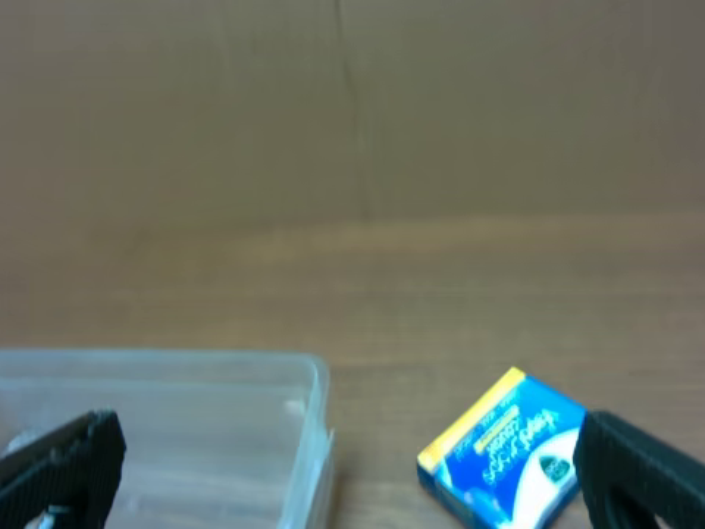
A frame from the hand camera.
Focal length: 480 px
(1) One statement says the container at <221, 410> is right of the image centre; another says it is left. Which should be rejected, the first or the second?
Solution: the first
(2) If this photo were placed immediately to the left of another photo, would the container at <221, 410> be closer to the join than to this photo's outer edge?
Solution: no
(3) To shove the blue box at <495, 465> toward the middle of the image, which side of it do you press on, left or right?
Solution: right
